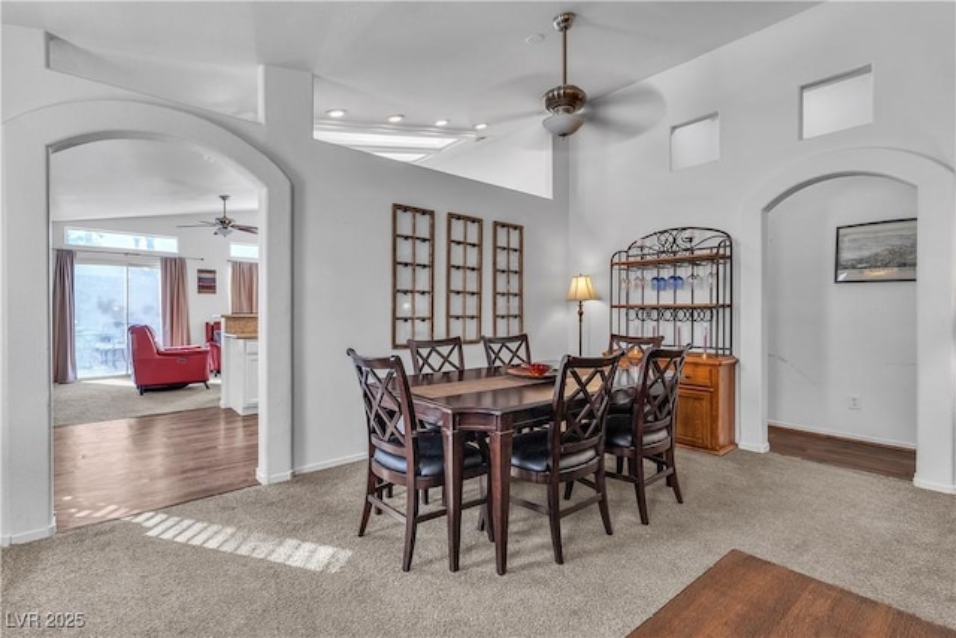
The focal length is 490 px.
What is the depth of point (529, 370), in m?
3.054
